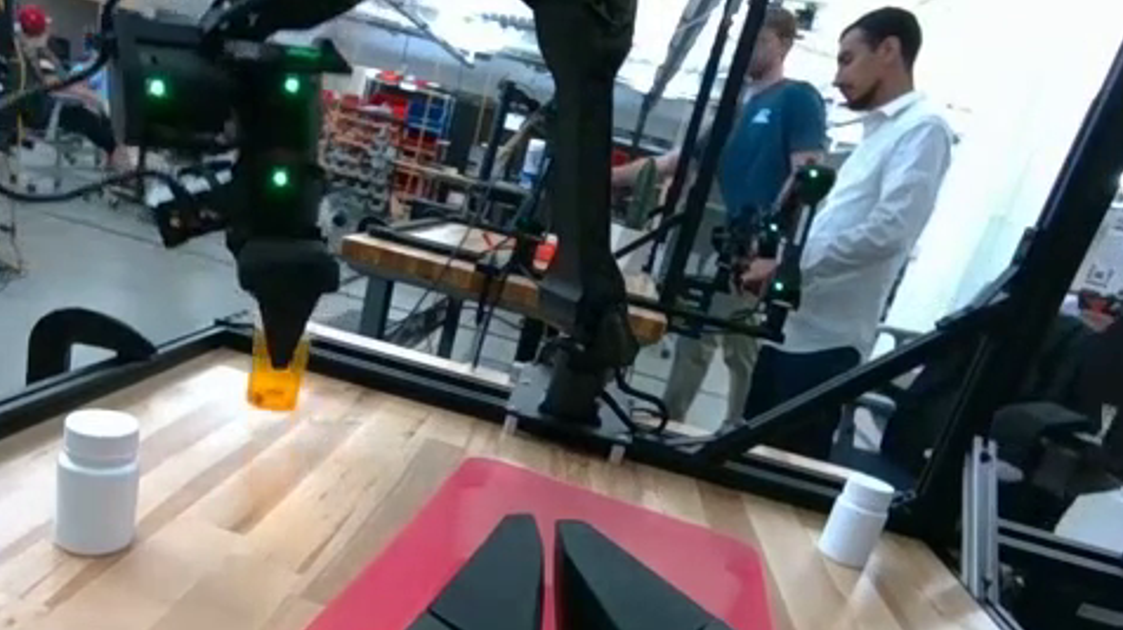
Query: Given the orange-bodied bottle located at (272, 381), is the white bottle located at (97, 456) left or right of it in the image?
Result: left
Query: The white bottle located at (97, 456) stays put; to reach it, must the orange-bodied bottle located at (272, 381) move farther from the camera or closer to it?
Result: closer
